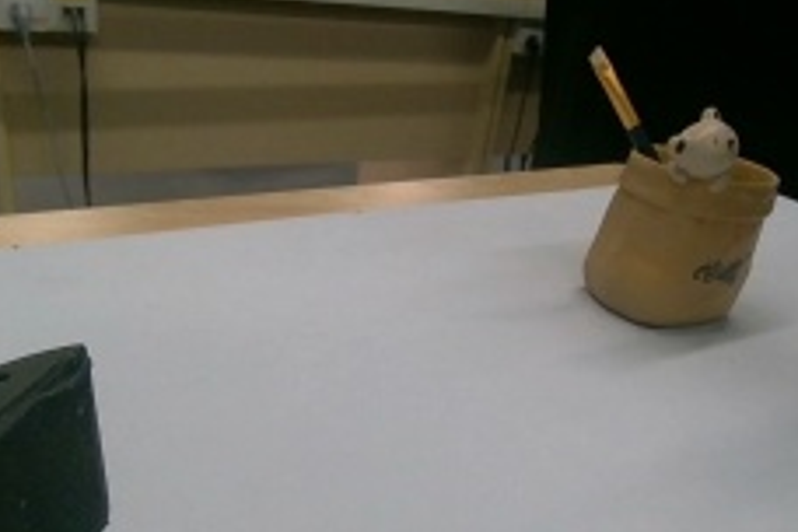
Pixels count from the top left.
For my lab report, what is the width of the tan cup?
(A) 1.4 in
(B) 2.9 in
B
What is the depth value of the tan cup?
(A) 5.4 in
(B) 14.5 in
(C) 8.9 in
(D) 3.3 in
B
